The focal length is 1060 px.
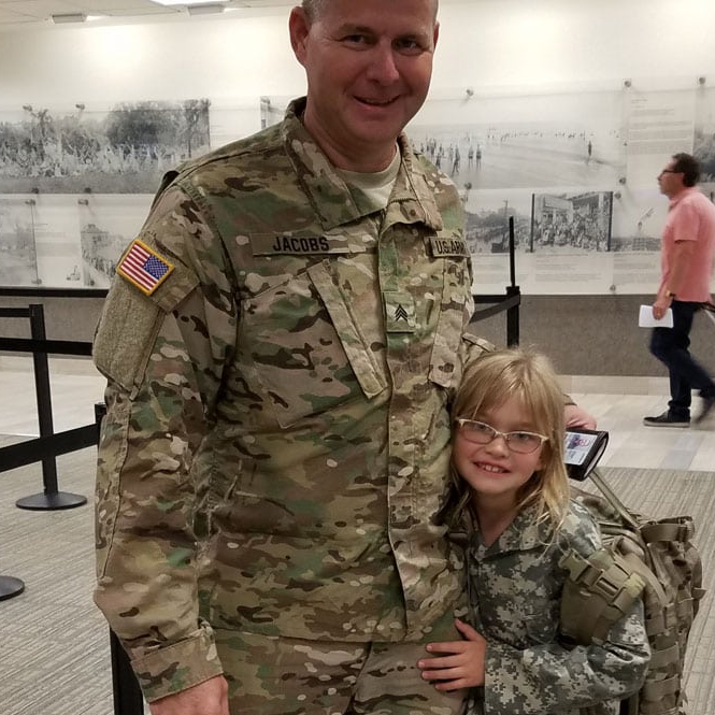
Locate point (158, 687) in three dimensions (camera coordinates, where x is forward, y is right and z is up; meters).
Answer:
(1.50, -0.28, -0.47)

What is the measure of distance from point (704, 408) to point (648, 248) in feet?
5.67

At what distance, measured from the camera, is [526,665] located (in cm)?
177

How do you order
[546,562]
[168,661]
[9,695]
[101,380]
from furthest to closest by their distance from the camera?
[101,380], [9,695], [546,562], [168,661]

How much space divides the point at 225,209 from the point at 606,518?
3.06 ft

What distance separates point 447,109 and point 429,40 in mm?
8413

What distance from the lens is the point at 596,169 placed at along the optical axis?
940cm

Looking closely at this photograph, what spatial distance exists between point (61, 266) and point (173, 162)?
1.71 metres

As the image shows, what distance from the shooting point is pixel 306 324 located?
5.26 ft

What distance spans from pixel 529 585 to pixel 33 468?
221 inches

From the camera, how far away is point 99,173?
11.1m

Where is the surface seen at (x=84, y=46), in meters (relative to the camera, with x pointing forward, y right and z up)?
(11.06, -2.83, 3.22)

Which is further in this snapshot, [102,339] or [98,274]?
[98,274]

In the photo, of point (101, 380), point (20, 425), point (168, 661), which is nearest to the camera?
point (168, 661)

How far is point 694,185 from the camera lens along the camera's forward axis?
26.0ft

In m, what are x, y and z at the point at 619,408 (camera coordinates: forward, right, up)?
(8.93, 2.23, -0.43)

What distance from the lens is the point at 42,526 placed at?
5.60 m

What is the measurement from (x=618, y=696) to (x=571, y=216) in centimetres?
809

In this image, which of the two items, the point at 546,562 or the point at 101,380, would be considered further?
the point at 101,380

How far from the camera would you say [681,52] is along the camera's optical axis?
9.13 meters

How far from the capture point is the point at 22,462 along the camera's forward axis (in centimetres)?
331

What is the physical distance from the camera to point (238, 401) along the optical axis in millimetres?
1619
